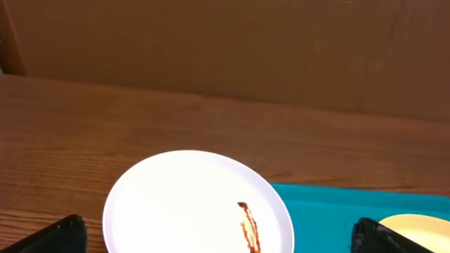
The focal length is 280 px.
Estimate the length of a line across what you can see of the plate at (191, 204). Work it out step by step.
Real span: about 18.3 cm
Edge pixels: (103, 217), (289, 217)
Span in pixels = 289 - 103 = 186 px
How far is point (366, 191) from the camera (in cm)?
36.0
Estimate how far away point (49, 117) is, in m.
0.473
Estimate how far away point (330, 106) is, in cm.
62.1
